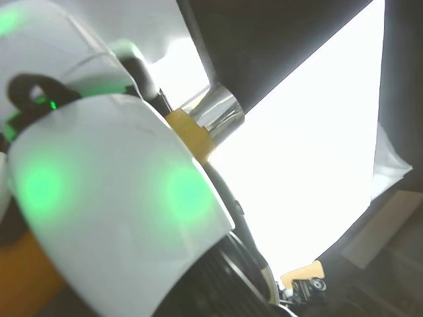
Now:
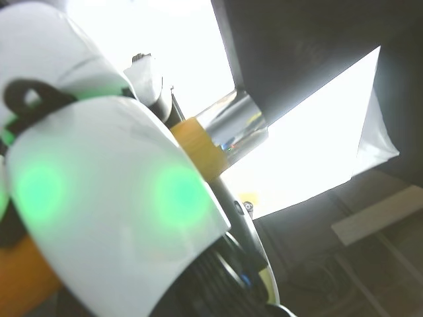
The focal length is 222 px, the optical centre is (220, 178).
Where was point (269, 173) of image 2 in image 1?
[296, 225]
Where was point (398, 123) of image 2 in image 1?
[406, 139]
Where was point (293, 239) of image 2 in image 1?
hidden
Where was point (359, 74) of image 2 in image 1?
[366, 101]
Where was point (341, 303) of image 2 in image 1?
out of view
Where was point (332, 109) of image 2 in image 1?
[347, 142]
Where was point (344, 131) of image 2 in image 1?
[359, 160]
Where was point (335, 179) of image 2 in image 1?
[357, 210]
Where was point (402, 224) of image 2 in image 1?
[405, 231]
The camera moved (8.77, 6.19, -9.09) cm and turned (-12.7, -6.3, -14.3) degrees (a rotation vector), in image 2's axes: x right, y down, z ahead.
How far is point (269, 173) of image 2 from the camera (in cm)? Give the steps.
Match in image 1: (296, 225)
Lens distortion: small
With the camera's turn undone = (296, 225) rotated by (12.7, 6.3, 14.3) degrees = (313, 197)
Disparity in x = 313 − 269 = 44 px
Pixels from centre = 313 − 220 = 93 px
Depth = (focal length × move right − pixels from centre × move ahead) / disparity = (222 × 8.77 − 93 × (-9.09)) / 44 = (1946.94 − (-845.37)) / 44 = 2792.31 / 44 = 63.5 cm
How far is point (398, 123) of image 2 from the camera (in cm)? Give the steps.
Match in image 1: (406, 139)
Lens distortion: too large to triangulate
Depth ≈ 55.8 cm
